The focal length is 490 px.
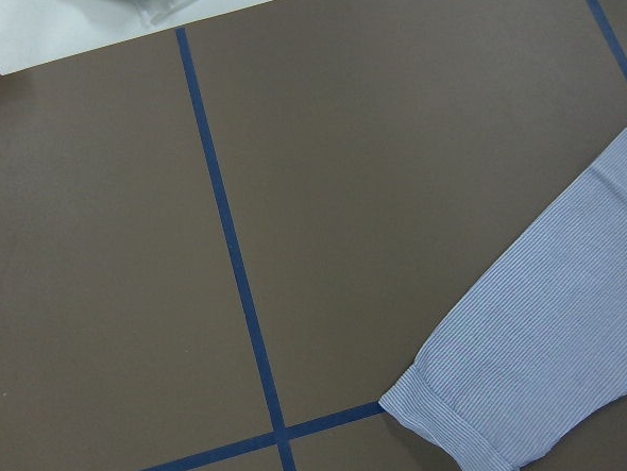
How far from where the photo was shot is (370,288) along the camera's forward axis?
427mm

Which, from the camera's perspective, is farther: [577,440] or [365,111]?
[365,111]

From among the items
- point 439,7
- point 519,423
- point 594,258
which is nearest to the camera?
point 519,423

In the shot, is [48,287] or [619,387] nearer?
[619,387]

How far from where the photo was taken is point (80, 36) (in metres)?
0.616

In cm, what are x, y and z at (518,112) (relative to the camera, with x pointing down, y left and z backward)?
(-11.5, -19.1, -46.2)

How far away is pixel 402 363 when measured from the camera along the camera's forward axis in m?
0.412

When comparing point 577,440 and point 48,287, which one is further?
point 48,287

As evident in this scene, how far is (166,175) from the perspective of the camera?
45.9 cm

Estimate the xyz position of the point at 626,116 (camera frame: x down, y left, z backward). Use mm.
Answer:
(-110, -290, -457)

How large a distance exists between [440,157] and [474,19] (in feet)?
0.495

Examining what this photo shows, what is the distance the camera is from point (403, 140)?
0.459 meters

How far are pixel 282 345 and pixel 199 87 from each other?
0.848 feet

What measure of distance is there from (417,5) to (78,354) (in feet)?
1.494

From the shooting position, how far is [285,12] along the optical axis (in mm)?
497

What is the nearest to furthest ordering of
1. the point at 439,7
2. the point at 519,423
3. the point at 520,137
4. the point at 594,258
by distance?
the point at 519,423
the point at 594,258
the point at 520,137
the point at 439,7

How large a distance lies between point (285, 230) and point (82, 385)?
0.217 metres

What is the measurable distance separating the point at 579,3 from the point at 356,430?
0.457 meters

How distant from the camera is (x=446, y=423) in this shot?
39.4cm

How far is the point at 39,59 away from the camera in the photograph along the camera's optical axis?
611 millimetres

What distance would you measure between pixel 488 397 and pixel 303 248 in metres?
0.196

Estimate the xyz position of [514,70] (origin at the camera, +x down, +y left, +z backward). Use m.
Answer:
(-0.157, -0.192, -0.472)

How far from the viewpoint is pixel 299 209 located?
1.466 feet
